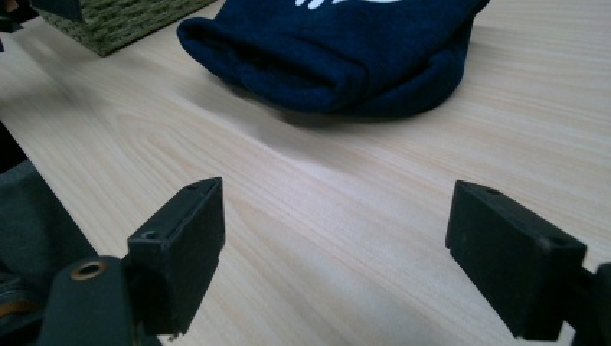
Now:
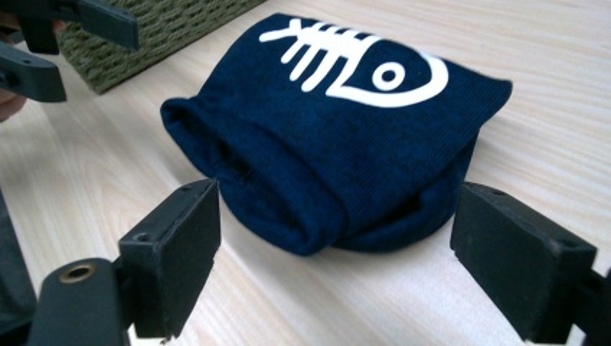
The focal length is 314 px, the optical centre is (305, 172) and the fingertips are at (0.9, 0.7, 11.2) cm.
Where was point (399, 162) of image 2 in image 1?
[407, 35]
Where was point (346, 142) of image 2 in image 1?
[358, 23]
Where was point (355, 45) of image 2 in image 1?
out of view
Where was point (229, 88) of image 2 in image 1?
[239, 18]
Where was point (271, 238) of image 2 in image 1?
[297, 101]
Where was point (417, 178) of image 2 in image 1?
[425, 42]
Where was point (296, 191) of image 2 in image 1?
[318, 58]
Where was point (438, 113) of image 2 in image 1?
out of view
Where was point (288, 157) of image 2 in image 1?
[306, 43]
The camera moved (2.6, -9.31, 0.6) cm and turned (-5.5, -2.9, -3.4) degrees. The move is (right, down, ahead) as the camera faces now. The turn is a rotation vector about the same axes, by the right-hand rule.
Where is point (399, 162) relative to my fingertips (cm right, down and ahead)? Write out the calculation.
Match in image 1: (407, 35)
Lens distortion: small
With the camera's turn undone = (407, 35) rotated by (5.5, 2.9, 3.4) degrees = (440, 2)
Shift in y = 2 − 162 = -160 px
Pixels from centre = 2 − 172 = -170 px
Depth = (focal length × move down − pixels from centre × move ahead) ÷ shift = (314 × (-9.31) − (-170) × 0.6) ÷ (-160) = (-2923.34 − (-102)) ÷ (-160) = -2821.34 ÷ (-160) = 17.6 cm
Right of the camera = (x − centre x) × depth ÷ focal length = (399 − 305) × 17.6 ÷ 314 = 5.3 cm
Down from the camera = (y − centre y) × depth ÷ focal length = (162 − 172) × 17.6 ÷ 314 = -0.6 cm
From the fingertips = (right, down, depth) − fingertips = (5.3, -0.6, 17.6) − (0.9, 0.7, 11.2) = (4.4, -1.3, 6.4) cm
Is that point where the fingertips would close? no
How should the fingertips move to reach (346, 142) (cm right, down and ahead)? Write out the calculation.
Match in image 1: (358, 23)
Lens distortion: small
With the camera's turn undone = (358, 23) rotated by (5.5, 2.9, 3.4) degrees = (388, -14)
Shift in y = -14 − 142 = -156 px
Pixels from centre = -14 − 172 = -186 px
Depth = (focal length × move down − pixels from centre × move ahead) ÷ shift = (314 × (-9.31) − (-186) × 0.6) ÷ (-156) = (-2923.34 − (-111.6)) ÷ (-156) = -2811.74 ÷ (-156) = 18.0 cm
Right of the camera = (x − centre x) × depth ÷ focal length = (346 − 305) × 18.0 ÷ 314 = 2.4 cm
Down from the camera = (y − centre y) × depth ÷ focal length = (142 − 172) × 18.0 ÷ 314 = -1.7 cm
From the fingertips = (right, down, depth) − fingertips = (2.4, -1.7, 18.0) − (0.9, 0.7, 11.2) = (1.5, -2.4, 6.8) cm
Is that point where the fingertips would close? no
